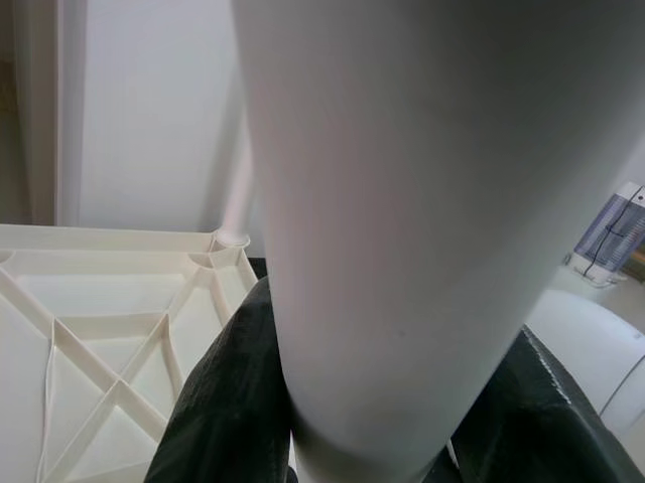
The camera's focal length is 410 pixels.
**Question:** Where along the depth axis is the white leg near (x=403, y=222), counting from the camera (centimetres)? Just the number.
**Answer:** 5.2

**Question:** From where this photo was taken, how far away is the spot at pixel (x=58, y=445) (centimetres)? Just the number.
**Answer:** 29.4

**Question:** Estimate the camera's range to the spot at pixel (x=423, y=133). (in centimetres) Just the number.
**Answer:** 4.6

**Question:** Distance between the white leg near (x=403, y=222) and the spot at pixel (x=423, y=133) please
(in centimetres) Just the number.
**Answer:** 1.2

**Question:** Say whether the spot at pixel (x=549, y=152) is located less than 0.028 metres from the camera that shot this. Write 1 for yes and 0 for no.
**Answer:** 0

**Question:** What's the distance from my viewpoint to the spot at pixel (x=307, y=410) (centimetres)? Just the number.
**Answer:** 6.2

